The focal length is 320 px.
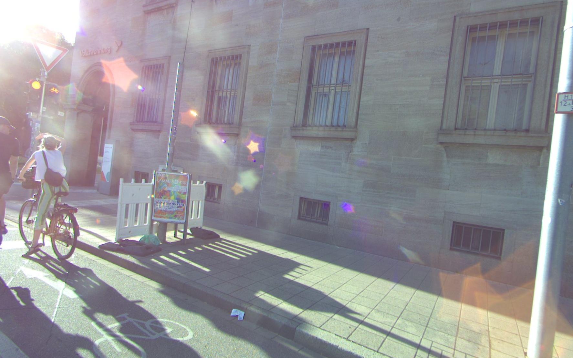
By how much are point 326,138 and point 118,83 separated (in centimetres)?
903

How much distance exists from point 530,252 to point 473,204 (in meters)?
1.13

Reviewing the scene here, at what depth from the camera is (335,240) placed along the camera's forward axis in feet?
23.6

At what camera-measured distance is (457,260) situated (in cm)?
596

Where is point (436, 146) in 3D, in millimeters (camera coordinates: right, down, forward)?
(2957, -621, 6294)

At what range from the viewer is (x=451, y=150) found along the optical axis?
6146 millimetres

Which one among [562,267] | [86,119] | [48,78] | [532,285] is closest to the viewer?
[562,267]

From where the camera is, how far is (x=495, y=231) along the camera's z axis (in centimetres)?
575

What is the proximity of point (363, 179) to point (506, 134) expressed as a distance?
106 inches

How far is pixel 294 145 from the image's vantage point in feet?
26.1

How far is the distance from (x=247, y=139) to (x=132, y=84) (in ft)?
19.3

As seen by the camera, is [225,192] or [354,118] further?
[225,192]

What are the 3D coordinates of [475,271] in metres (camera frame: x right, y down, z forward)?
(3.45, 1.62, 5.79)

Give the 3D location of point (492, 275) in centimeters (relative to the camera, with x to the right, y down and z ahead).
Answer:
(366, 165, 565)

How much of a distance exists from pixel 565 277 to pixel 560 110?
1.55 m

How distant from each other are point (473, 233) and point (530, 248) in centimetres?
88

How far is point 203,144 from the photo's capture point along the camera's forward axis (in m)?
9.59

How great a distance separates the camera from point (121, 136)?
11.8 meters

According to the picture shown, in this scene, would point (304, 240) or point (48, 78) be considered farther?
point (48, 78)

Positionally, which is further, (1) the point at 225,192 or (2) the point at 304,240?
(1) the point at 225,192

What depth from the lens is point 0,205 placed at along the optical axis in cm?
407

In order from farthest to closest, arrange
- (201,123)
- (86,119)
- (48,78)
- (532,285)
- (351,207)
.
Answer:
(48,78)
(86,119)
(201,123)
(351,207)
(532,285)

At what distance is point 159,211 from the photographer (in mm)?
5765
